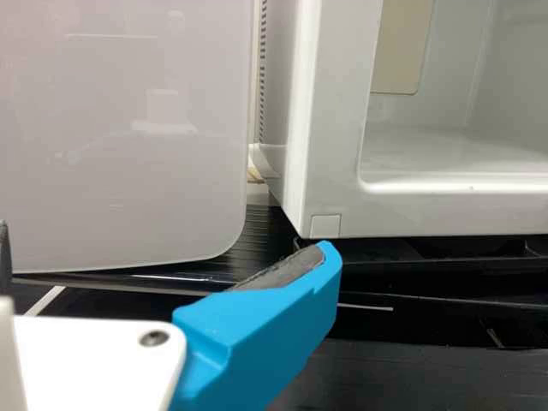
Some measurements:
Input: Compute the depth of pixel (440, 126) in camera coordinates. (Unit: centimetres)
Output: 54.6 cm
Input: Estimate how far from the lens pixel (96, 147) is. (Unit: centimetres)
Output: 24.9 cm
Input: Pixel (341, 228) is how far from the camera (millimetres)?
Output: 260 mm
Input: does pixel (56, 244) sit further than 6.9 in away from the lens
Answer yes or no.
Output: yes
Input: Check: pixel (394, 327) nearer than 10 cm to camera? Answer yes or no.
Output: no
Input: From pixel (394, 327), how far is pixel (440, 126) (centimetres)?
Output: 37.1 cm
